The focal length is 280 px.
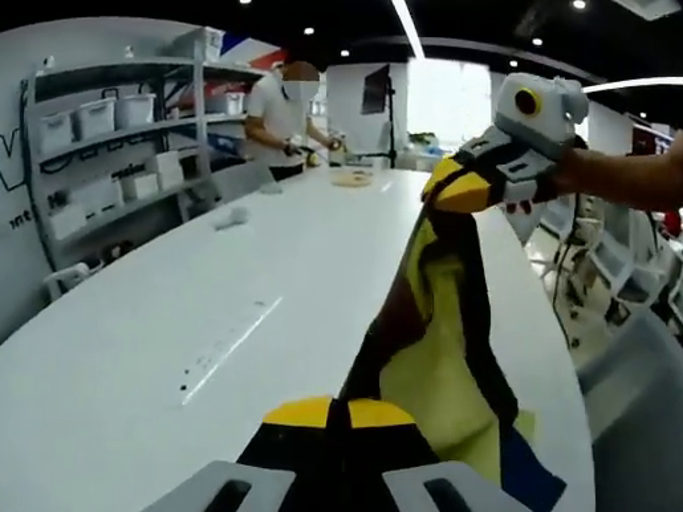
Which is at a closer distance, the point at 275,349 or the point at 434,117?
the point at 275,349

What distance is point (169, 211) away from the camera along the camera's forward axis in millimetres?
2448

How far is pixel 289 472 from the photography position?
52mm

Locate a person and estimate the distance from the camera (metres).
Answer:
[287, 105], 1.429 metres

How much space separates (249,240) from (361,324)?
1.560ft

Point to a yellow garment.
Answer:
(439, 350)

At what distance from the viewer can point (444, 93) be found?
176.64 inches

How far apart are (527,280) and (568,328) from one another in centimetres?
144.3

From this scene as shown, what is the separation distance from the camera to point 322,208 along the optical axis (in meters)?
1.058

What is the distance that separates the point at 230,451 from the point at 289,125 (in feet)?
5.267

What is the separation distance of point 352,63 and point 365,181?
467.0cm

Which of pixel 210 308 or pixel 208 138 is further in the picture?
pixel 208 138

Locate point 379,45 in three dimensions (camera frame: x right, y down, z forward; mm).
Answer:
(789, -4130, 4353)

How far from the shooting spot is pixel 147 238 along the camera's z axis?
223.4cm

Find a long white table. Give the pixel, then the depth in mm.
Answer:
(167, 350), 388 mm

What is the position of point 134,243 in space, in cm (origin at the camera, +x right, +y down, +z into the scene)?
(-190.2, -14.0, 208.3)

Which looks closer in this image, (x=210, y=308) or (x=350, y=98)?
(x=210, y=308)

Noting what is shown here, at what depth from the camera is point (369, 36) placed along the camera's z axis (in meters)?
3.863

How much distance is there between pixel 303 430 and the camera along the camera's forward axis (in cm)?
7.4

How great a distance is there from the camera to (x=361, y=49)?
14.747 ft
